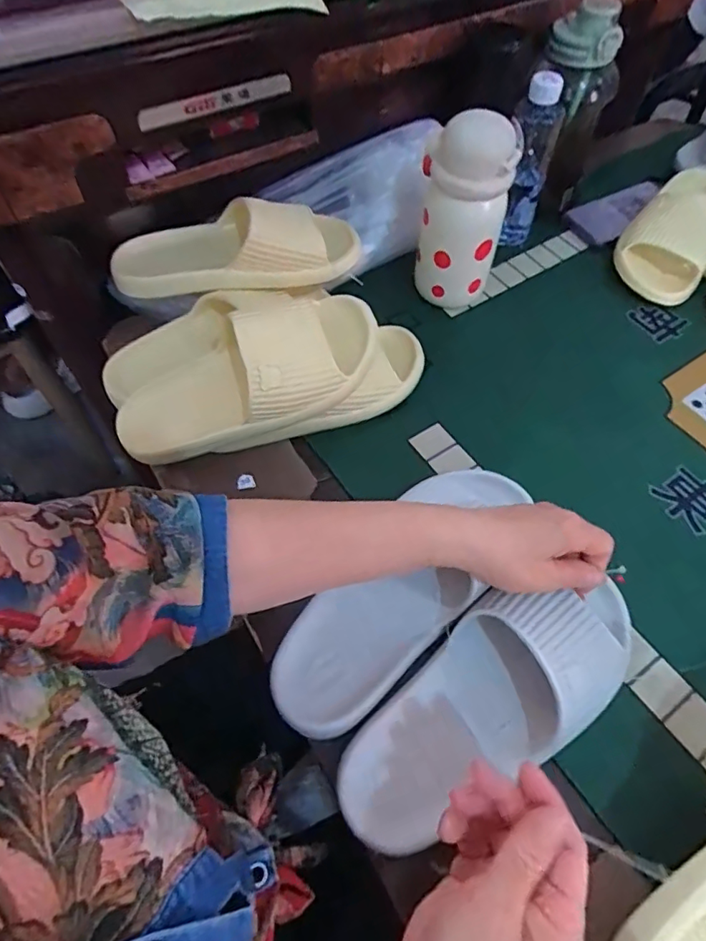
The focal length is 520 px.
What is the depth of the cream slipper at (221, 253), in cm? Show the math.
Opposite edges: (110, 258), (359, 239)
Real size across the line of sight ≈ 25.6 cm
Size in pixels = √((359 - 110)² + (258 - 239)²) = 250 px
Distance from the camera = focal length · real size / size in pixels = 520 · 25.6 / 250 = 53.2 cm
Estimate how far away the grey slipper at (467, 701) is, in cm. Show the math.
Opposite edges: (359, 838), (613, 583)
Real size across the line of sight ≈ 25.2 cm
Size in pixels = √((613 - 359)² + (838 - 583)²) = 360 px
Distance from the camera = focal length · real size / size in pixels = 520 · 25.2 / 360 = 36.4 cm
